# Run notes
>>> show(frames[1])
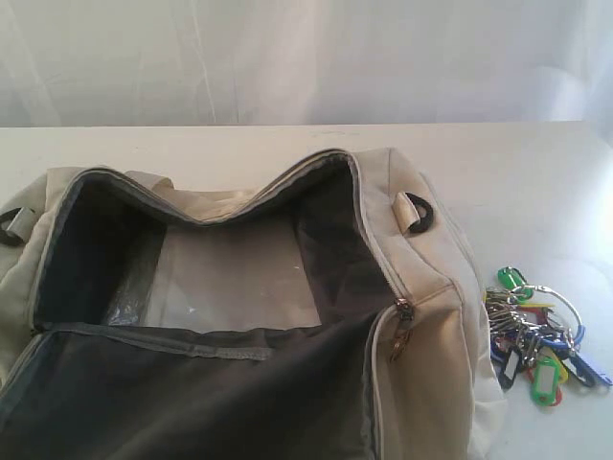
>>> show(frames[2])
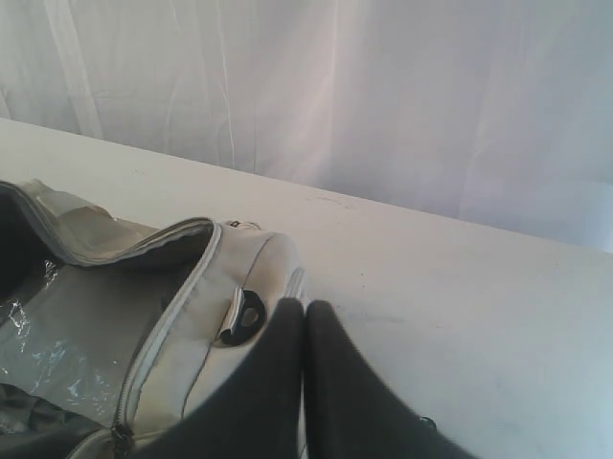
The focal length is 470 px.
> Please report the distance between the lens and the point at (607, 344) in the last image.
57.6 cm
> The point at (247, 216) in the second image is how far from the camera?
76.7 cm
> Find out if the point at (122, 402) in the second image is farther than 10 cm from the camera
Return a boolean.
true
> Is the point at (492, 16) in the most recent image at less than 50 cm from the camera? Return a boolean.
false
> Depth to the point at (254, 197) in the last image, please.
81.5 cm
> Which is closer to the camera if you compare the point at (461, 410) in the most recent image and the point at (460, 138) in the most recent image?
the point at (461, 410) in the most recent image
